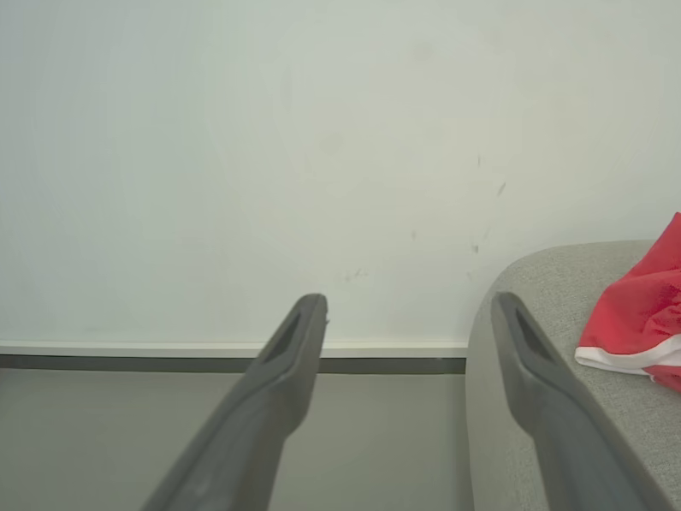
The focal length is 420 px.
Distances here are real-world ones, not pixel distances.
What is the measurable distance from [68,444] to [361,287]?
0.539 m

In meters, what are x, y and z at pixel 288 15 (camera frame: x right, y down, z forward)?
(-0.055, -0.265, 0.497)

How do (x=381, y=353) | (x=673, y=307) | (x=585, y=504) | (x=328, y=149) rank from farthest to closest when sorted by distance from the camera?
(x=381, y=353) → (x=328, y=149) → (x=673, y=307) → (x=585, y=504)

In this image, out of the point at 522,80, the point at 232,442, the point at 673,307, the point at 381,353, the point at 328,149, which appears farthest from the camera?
the point at 381,353

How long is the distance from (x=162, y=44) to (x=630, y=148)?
575 millimetres

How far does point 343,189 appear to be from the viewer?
0.578 metres

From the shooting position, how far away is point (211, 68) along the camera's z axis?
21.47 inches

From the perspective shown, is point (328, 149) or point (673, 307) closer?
point (673, 307)

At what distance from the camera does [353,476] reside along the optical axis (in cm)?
57.5

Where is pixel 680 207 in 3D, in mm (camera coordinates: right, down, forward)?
(449, -69, 479)

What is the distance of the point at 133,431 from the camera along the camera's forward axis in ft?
2.354

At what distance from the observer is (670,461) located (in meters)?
0.187

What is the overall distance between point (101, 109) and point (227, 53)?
193mm

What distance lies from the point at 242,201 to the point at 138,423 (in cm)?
42.2

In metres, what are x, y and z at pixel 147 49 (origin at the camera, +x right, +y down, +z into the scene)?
(-0.223, -0.242, 0.552)

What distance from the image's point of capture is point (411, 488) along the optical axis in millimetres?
542

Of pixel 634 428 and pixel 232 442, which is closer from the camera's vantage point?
pixel 232 442

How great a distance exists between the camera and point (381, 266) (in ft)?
2.037

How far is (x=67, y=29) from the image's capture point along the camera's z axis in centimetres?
56.2

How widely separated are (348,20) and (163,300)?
514 millimetres

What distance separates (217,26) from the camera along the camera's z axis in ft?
1.707

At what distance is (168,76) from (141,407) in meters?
0.536

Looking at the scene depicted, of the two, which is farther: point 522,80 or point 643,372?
point 522,80
